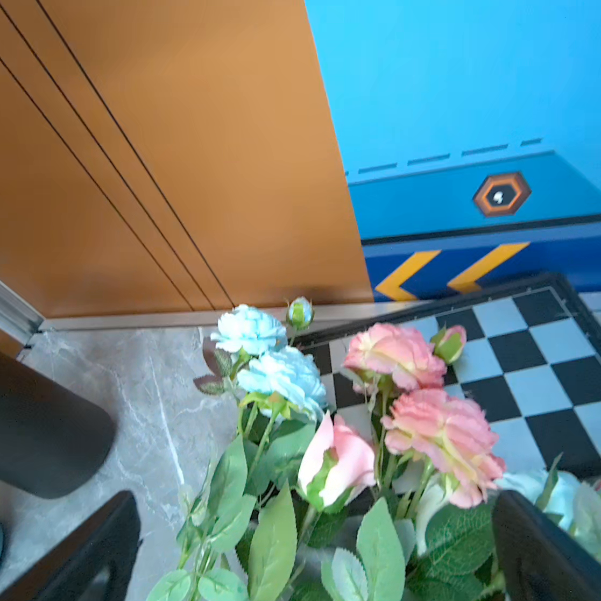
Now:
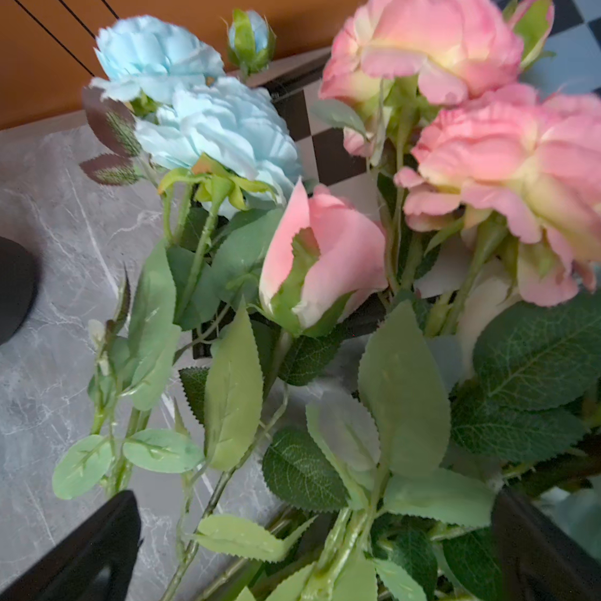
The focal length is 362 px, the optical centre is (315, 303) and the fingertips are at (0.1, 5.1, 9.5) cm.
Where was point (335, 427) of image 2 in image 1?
[340, 575]
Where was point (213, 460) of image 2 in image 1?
[255, 599]
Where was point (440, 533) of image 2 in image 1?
out of view
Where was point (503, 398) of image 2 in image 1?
[441, 565]
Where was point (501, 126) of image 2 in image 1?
[427, 413]
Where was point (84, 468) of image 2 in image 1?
[169, 595]
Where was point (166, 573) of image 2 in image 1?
out of view
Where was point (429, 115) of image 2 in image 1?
[398, 392]
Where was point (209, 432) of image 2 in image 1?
[252, 578]
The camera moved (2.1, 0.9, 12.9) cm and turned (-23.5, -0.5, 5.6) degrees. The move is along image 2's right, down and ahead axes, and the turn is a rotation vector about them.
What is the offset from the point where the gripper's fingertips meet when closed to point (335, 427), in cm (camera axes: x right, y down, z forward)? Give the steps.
Match in image 1: (340, 575)
Lens distortion: small, but non-square pixels can throw off triangulation
Depth by eye: about 13.2 cm
Right of the camera: about 0.7 cm
Down from the camera: about 4.2 cm
From the fingertips = (right, down, depth) - fingertips = (0.7, 4.2, 13.2) - (0.1, 5.1, 9.5) = (0.6, -0.9, 3.7) cm
Between the fingers? no
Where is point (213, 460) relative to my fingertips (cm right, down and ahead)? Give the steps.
Match in image 1: (255, 599)
Lens distortion: small
With the camera's turn undone = (255, 599) rotated by (23.5, 0.5, -5.6) degrees = (287, 408)
Disparity in x = 287 - 213 = 74 px
Pixels from centre = 287 - 315 = -28 px
Depth = (focal length * move right - pixels from centre * move ahead) / disparity = (362 * 2.1 - (-28) * 12.9) / 74 = (760.2 - (-361.2)) / 74 = 1121.4 / 74 = 15.2 cm
Right of the camera: about -4.2 cm
Down from the camera: about 6.1 cm
From the fingertips = (right, down, depth) - fingertips = (-4.2, 6.1, 15.2) - (0.1, 5.1, 9.5) = (-4.3, 1.0, 5.7) cm
Between the fingers? no
